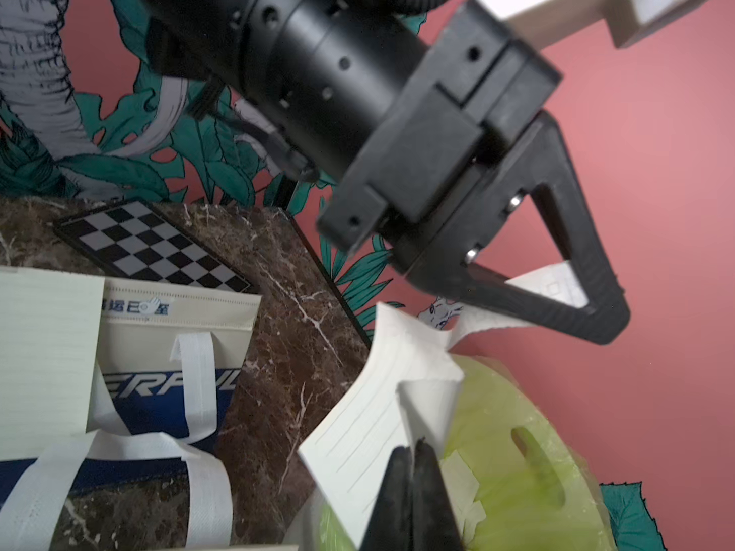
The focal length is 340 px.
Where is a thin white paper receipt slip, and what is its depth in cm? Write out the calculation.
Location: (26, 336)
Edge pixels: (14, 459), (31, 269)
Size in pixels = sqrt((31 - 14)^2 + (459 - 269)^2) = 191 px
Physical size: about 13.6 cm
Distance = focal length * physical size / size in pixels = 340 * 13.6 / 191 = 24.2 cm
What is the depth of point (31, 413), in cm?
25.2
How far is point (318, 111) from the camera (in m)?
0.11
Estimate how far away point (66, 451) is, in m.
0.23
